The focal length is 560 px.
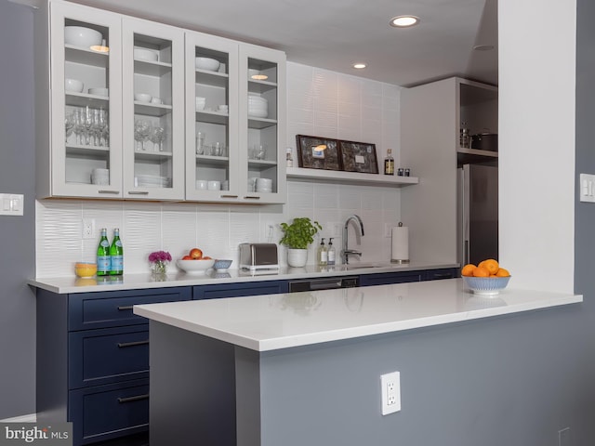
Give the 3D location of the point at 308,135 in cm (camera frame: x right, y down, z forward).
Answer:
(8, -67, 430)

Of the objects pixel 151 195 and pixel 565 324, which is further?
pixel 151 195

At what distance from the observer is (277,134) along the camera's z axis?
12.5 ft

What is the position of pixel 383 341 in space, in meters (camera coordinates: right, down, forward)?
(0.24, 0.33, 1.58)

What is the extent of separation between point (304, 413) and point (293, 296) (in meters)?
0.71

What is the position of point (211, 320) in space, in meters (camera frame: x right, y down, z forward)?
(-0.24, 0.27, 1.57)

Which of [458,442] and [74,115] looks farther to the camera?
[74,115]

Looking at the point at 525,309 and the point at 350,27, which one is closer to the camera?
the point at 525,309

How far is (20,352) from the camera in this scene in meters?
3.10

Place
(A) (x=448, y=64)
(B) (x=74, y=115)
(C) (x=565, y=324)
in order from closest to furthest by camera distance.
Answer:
(C) (x=565, y=324) → (B) (x=74, y=115) → (A) (x=448, y=64)

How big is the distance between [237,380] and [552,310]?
1.32m

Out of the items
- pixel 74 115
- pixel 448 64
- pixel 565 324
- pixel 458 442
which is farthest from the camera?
pixel 448 64

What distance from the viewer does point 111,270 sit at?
328 centimetres

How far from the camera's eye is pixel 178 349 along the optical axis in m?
1.83

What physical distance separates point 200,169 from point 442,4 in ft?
5.64

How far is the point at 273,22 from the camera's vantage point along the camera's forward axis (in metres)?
3.40

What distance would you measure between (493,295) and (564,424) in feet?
1.95

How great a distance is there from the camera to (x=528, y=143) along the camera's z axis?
7.40 ft

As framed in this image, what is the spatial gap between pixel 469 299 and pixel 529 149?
70 cm

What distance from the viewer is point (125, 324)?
2873mm

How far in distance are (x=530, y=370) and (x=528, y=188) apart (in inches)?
28.2

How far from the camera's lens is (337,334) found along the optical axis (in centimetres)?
140

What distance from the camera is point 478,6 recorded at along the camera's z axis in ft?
10.3
